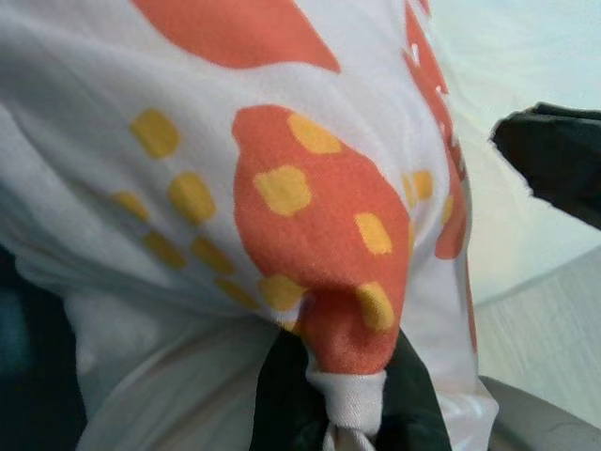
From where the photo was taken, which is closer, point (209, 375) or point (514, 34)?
point (209, 375)

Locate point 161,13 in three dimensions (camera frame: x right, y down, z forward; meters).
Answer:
(-0.023, -0.034, 0.061)

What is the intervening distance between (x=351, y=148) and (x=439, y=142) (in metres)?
0.037

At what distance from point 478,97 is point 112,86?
37.9cm

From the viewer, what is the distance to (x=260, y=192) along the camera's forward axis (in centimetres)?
5.8

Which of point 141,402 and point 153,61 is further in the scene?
point 141,402

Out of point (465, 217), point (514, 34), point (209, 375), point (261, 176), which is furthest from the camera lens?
point (514, 34)

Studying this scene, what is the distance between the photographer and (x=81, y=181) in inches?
2.71

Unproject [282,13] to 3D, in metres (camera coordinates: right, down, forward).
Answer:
(-0.004, -0.037, 0.066)

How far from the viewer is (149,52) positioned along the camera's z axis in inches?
2.41

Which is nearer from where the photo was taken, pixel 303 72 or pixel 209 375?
pixel 303 72

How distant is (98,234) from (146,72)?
3.3cm

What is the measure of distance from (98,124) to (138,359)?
0.229ft

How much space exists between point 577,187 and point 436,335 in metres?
0.062

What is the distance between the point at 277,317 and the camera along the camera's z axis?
0.212 feet

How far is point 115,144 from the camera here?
63 mm

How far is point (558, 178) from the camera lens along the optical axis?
0.117 m

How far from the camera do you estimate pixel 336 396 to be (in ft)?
0.199

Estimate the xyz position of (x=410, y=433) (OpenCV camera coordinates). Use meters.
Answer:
(0.017, 0.033, 0.060)

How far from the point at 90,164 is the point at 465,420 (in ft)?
0.356

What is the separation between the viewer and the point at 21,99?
2.58 inches

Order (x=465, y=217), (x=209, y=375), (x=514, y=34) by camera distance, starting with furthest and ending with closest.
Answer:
(x=514, y=34) → (x=465, y=217) → (x=209, y=375)

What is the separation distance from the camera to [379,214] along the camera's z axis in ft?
0.201
